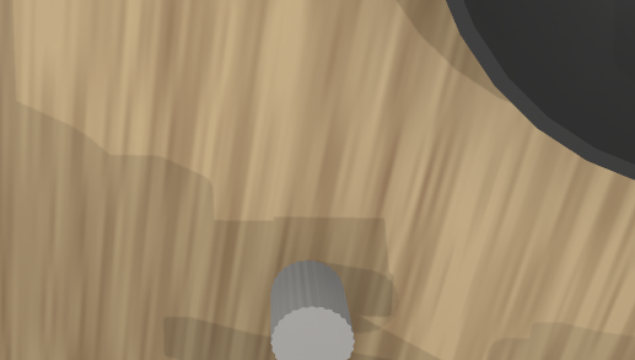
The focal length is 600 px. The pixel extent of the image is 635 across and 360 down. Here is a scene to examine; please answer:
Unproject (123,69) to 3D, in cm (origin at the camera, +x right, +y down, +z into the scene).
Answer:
(-5.0, -2.9, 15.2)

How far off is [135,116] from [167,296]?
0.181 feet

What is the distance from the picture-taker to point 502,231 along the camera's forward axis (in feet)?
0.574

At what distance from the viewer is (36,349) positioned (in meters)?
0.178

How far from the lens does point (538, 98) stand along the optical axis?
0.132m

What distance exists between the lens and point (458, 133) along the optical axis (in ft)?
0.539

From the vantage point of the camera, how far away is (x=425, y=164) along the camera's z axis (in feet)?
0.546

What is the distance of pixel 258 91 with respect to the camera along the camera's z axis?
0.513ft

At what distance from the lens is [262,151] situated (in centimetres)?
16.2

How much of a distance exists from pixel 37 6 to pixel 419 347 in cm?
14.4

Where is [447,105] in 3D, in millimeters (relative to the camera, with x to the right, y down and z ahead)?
(33, -19, 161)

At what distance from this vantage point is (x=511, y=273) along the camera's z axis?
180mm
